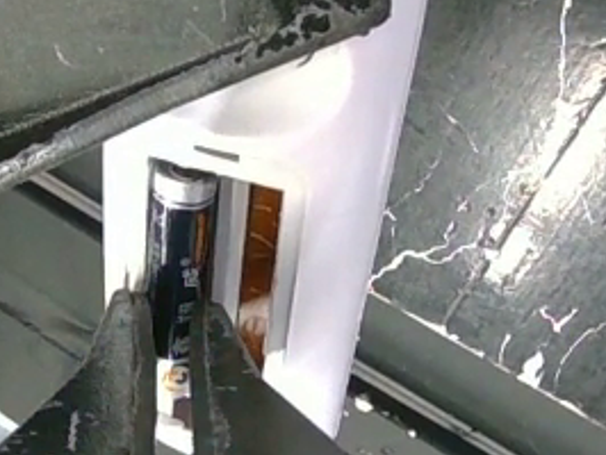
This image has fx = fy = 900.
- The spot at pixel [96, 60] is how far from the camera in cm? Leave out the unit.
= 11.1
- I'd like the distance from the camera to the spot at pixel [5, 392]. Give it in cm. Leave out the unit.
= 41.0
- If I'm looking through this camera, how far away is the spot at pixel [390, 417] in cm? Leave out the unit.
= 34.7
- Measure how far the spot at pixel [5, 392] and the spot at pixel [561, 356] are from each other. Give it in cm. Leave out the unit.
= 24.9
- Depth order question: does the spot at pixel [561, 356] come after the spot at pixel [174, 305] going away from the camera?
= yes
